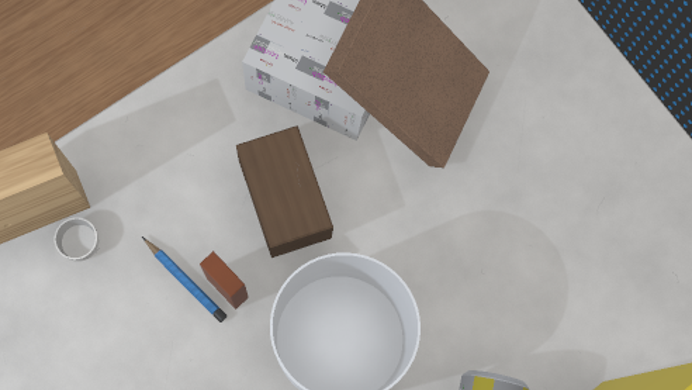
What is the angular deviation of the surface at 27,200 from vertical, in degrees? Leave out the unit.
0
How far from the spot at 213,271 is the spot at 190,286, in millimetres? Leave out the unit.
64
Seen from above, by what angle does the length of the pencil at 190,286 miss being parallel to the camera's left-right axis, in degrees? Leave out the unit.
44
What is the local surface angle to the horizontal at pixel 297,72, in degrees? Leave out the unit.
0
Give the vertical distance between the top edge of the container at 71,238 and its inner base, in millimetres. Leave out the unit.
14
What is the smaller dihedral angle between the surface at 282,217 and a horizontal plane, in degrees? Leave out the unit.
0
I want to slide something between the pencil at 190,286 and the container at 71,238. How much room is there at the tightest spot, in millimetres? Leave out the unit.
35
